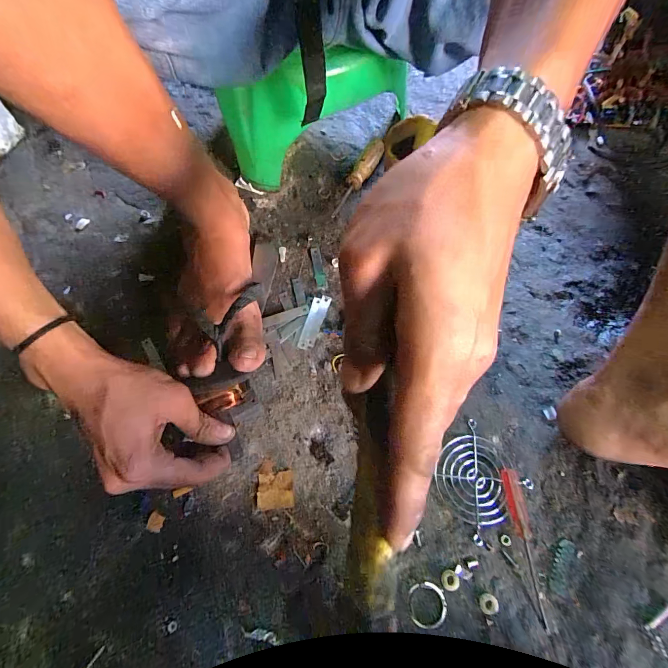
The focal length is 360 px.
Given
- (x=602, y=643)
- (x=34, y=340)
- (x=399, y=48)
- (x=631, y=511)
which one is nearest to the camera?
(x=34, y=340)

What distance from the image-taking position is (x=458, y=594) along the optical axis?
0.295 m

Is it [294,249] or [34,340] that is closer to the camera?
[34,340]

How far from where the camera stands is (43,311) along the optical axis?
9.68 inches

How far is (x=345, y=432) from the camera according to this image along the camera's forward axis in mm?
355

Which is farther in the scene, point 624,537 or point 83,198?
point 83,198

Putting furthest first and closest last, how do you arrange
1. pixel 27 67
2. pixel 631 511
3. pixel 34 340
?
pixel 631 511 → pixel 34 340 → pixel 27 67

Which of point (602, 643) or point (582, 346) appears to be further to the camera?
point (582, 346)

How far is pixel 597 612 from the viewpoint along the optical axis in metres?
0.294

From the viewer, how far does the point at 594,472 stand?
0.337 m

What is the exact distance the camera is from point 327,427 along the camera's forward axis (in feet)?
1.175

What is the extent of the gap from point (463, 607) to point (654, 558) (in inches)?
6.77

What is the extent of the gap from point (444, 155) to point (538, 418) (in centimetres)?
31.6

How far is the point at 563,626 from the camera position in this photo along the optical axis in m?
0.290

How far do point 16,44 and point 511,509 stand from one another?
0.443 m

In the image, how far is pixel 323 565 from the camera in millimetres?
304

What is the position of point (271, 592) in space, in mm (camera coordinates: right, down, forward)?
(-51, 211, 295)

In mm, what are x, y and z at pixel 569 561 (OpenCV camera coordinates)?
(201, 194, 308)

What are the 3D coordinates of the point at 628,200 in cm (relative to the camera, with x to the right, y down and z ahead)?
(32.8, -14.9, 40.1)

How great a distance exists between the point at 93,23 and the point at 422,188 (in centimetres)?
19.7

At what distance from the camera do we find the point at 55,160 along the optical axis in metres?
0.541

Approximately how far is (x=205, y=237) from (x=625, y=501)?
0.463 meters

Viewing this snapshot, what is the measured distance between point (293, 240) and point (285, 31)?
0.677 ft
